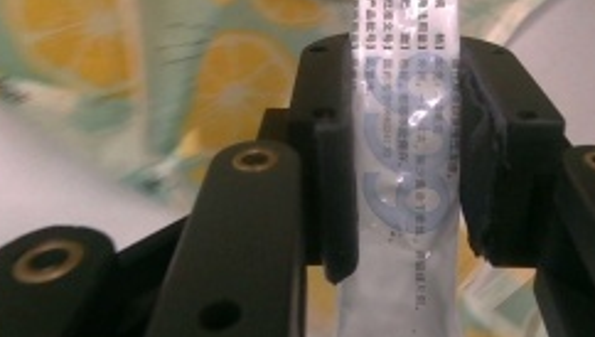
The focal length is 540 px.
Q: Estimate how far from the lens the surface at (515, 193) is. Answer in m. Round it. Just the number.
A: 0.08
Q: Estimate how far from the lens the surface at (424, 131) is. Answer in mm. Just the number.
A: 90
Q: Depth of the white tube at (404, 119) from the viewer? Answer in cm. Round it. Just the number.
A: 9
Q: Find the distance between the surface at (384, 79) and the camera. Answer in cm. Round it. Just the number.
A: 9
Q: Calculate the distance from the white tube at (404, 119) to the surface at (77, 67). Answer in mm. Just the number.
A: 113
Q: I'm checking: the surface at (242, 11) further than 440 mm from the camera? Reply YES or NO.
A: NO
